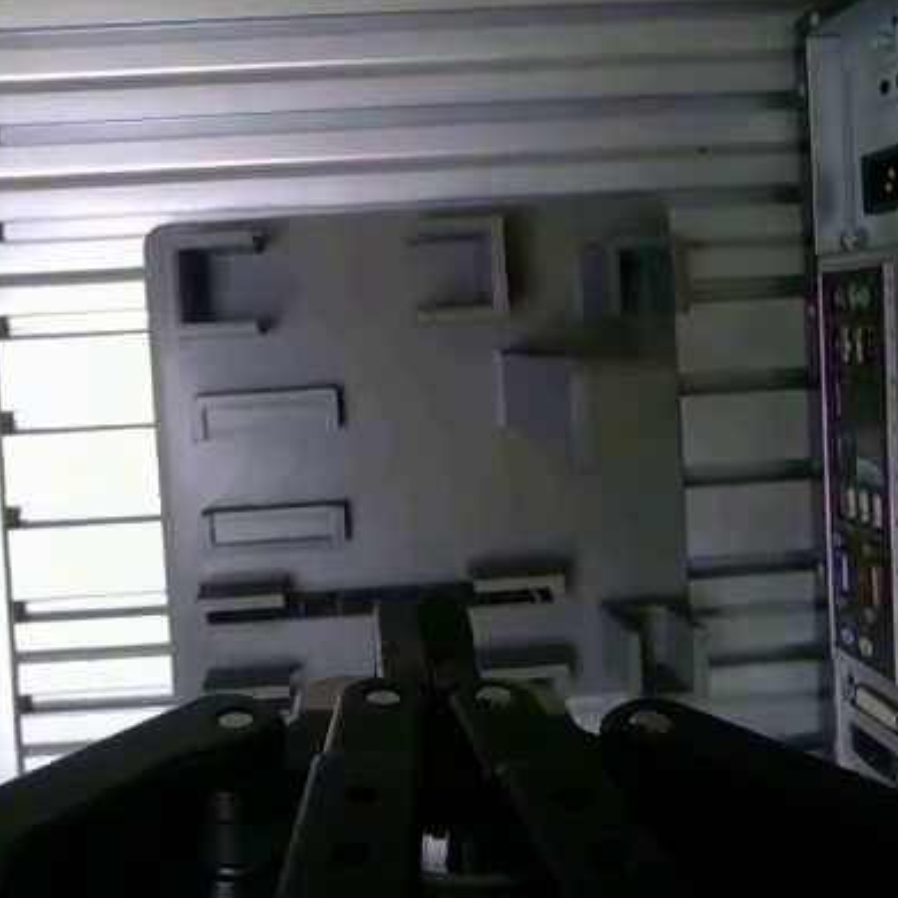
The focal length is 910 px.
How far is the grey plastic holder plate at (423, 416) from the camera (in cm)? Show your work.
Real size ≈ 21.5 cm
Opposite edges: (160, 474), (678, 439)
Size in the image = √((678 − 160)² + (474 − 439)²) = 519 px
Depth = focal length × real size / size in the image = 910 × 21.5 / 519 = 37.7 cm
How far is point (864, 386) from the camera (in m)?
0.34
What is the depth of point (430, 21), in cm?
37.6
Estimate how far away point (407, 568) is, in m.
0.37
